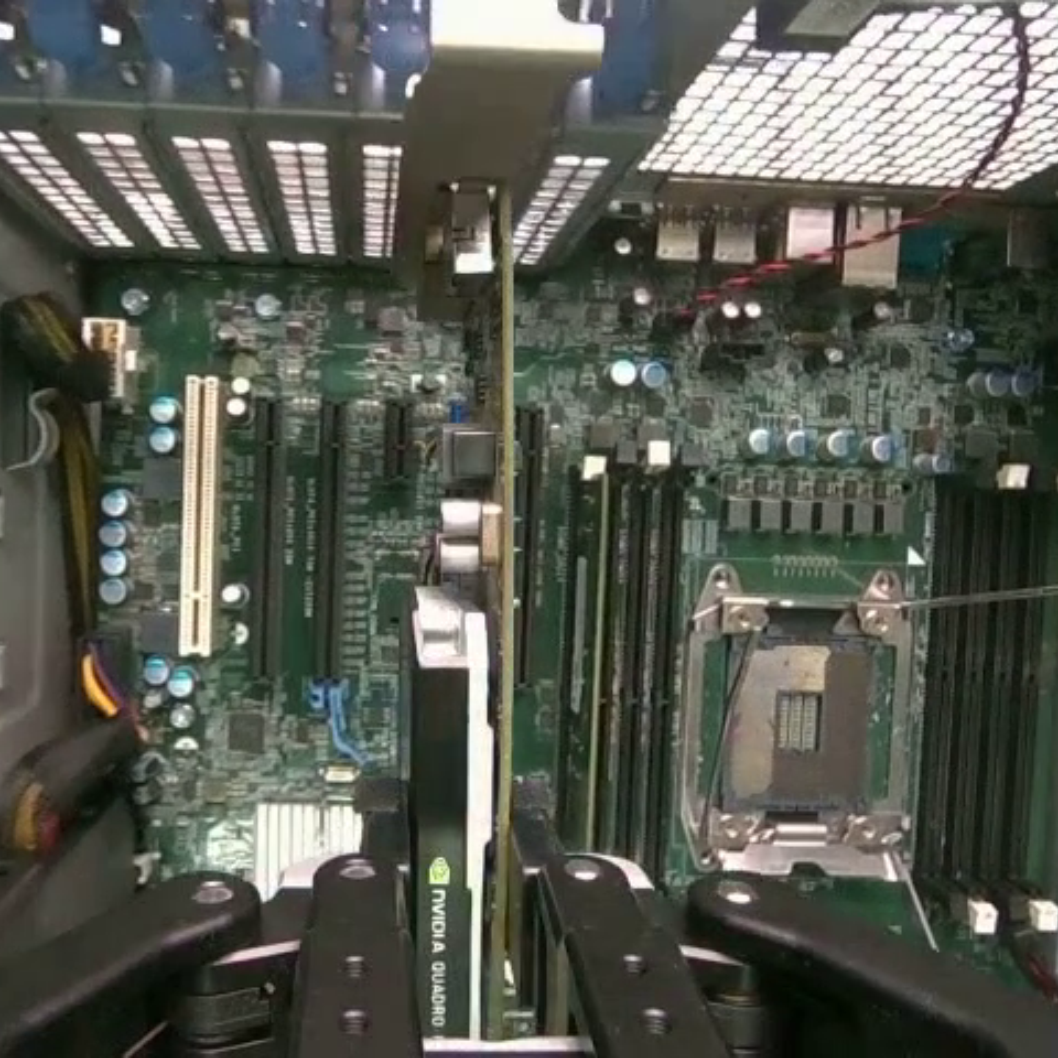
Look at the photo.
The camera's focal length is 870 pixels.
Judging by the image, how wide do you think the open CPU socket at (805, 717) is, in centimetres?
Approx. 7.8 cm
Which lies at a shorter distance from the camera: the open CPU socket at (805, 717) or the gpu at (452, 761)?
The gpu
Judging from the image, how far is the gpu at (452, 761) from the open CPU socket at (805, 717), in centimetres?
Approx. 20.5 cm
